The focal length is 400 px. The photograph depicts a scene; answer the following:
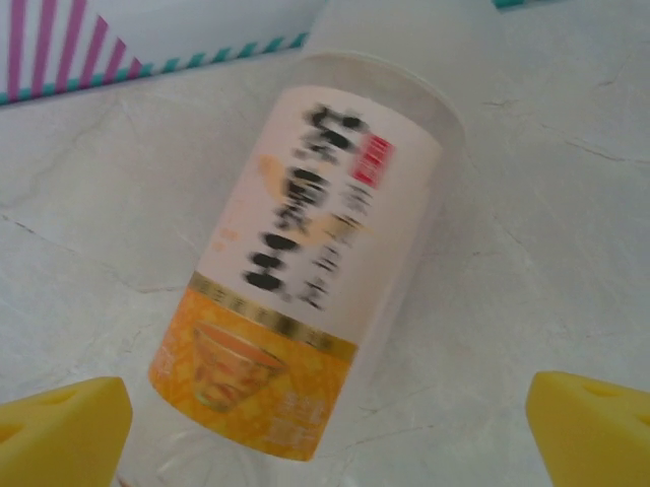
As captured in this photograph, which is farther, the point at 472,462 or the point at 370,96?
the point at 472,462

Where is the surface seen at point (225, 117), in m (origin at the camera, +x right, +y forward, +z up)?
(-0.039, 0.163, 0.052)

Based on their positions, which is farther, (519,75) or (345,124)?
(519,75)

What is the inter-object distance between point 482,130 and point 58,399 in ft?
0.504

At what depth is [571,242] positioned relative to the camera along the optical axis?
0.459 ft

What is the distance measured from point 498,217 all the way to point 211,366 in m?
0.111

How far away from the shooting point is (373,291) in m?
0.097

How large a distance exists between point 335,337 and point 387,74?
2.49 inches

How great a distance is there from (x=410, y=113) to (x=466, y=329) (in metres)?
0.081

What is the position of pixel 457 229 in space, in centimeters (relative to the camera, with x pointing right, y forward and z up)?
(5.0, 14.5, 0.6)

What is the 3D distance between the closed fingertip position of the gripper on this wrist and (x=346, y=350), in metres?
0.011

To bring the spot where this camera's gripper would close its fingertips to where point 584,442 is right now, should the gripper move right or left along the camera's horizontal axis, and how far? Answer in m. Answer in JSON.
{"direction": "right", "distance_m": 0.048}

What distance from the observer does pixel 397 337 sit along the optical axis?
0.141 m

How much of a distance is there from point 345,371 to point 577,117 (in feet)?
0.426

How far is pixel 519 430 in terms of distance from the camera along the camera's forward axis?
0.431 feet

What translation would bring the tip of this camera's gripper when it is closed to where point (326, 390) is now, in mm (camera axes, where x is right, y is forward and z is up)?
(0, 0, 1)

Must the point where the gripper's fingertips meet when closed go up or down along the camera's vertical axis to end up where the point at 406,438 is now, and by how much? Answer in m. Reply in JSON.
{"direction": "down", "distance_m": 0.031}

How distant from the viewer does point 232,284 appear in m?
0.091

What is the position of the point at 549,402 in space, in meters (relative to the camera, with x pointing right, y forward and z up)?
(0.049, 0.085, -0.034)

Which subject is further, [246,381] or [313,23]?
[313,23]

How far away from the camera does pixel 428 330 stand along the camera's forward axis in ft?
0.459

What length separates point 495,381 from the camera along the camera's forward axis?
135 millimetres

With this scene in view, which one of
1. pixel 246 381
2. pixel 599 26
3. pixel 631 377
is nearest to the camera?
pixel 246 381

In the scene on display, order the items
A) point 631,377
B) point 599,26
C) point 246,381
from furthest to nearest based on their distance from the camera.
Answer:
1. point 599,26
2. point 631,377
3. point 246,381

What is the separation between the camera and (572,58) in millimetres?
152

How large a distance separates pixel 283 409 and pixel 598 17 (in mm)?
182

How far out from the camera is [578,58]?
151 mm
